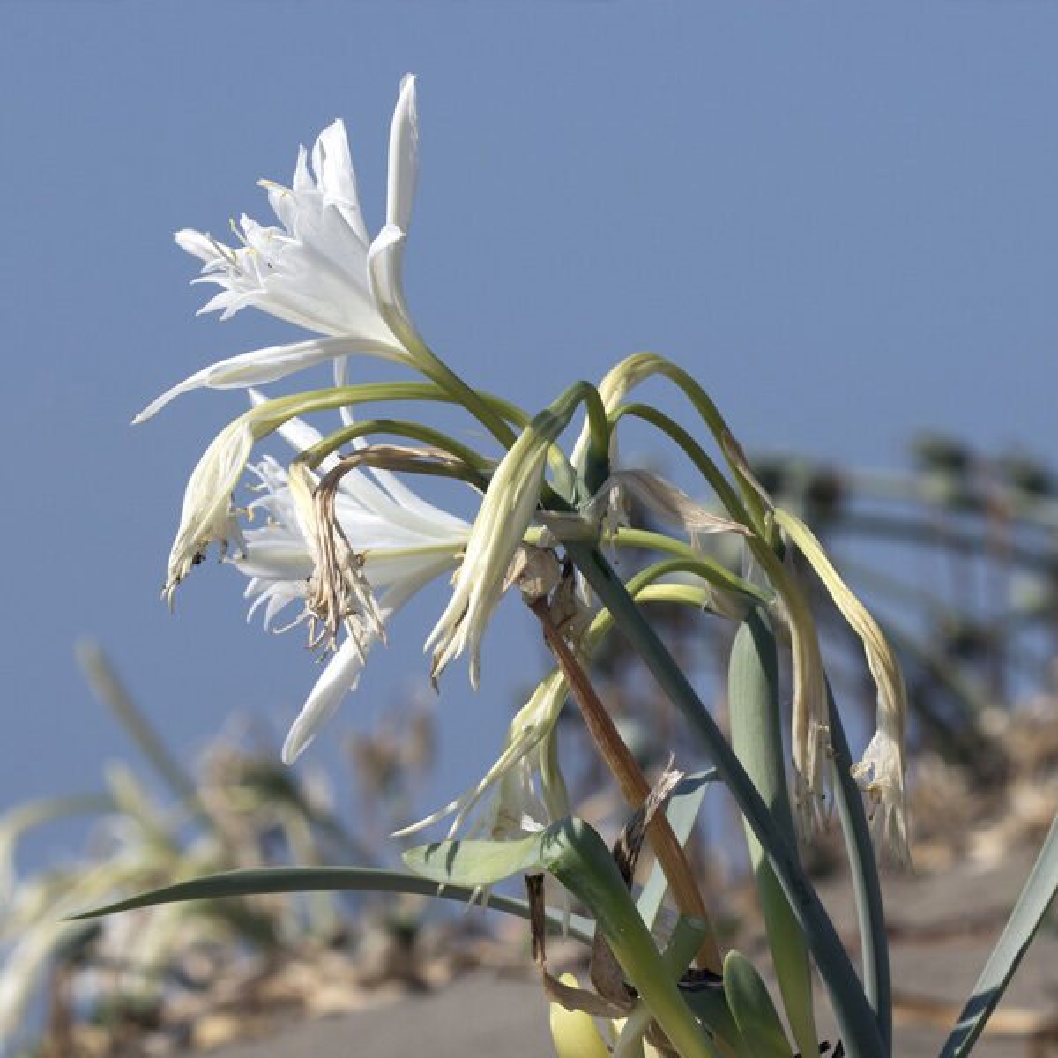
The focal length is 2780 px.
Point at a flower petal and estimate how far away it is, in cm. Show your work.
Pixel: (263, 367)
Edges: (133, 420), (390, 350)
Apparent size = √((390 - 133)² + (420 - 350)²) = 266 px
Actual size ≈ 5.0 cm
Distance from the camera = focal length × actual size / apparent size = 2780 × 5.0 / 266 = 52.3 cm
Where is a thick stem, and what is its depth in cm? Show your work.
Pixel: (632, 783)
Edges: (536, 600), (720, 970)
Apparent size = √((720 - 536)² + (970 - 600)²) = 413 px
Actual size ≈ 8.1 cm
Distance from the camera = focal length × actual size / apparent size = 2780 × 8.1 / 413 = 54.5 cm
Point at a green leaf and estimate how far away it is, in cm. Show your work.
Pixel: (320, 886)
Edges: (69, 917), (591, 924)
Apparent size = √((591 - 69)² + (924 - 917)²) = 522 px
Actual size ≈ 10.1 cm
Distance from the camera = focal length × actual size / apparent size = 2780 × 10.1 / 522 = 53.8 cm
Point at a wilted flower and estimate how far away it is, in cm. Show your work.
Pixel: (891, 697)
Edges: (796, 517), (908, 856)
Apparent size = √((908 - 796)² + (856 - 517)²) = 357 px
Actual size ≈ 6.8 cm
Distance from the camera = focal length × actual size / apparent size = 2780 × 6.8 / 357 = 53.0 cm
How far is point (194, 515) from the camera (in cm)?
50.7
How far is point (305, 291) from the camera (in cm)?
52.5
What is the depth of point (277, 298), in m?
0.527
